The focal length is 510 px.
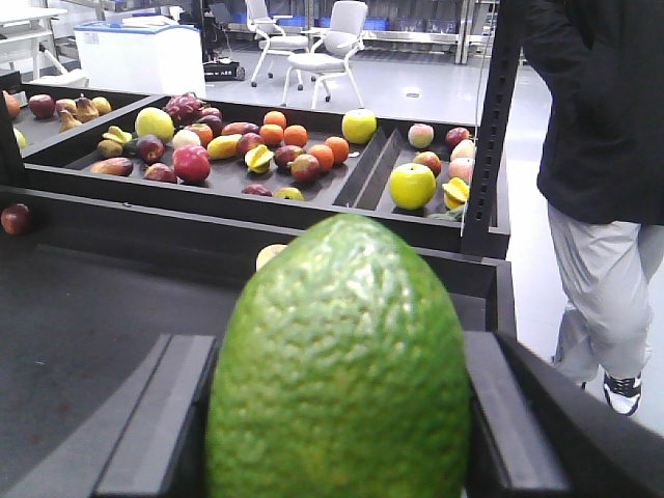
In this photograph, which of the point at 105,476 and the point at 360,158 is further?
the point at 360,158

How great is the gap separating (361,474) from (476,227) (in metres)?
0.86

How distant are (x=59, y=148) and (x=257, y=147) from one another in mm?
539

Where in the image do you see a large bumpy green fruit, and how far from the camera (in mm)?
(343, 353), 89 mm

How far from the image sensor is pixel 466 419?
0.306 ft

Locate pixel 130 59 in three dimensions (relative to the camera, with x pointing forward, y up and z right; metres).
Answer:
(3.055, 1.018, -1.212)

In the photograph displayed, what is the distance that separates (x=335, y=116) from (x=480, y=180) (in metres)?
0.92

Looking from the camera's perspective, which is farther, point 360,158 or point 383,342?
point 360,158

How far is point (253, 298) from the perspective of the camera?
102mm

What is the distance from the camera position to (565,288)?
4.053 feet

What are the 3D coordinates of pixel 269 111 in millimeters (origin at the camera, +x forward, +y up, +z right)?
(1762, 412, -225)

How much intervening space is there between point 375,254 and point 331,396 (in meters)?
0.03

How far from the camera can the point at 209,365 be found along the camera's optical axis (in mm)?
99

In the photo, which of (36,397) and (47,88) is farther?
(47,88)

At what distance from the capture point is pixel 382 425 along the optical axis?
0.285ft

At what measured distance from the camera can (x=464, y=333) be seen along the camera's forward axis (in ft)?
0.35

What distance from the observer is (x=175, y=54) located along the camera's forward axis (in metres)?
3.24

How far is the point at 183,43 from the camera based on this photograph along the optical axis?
3.31 meters
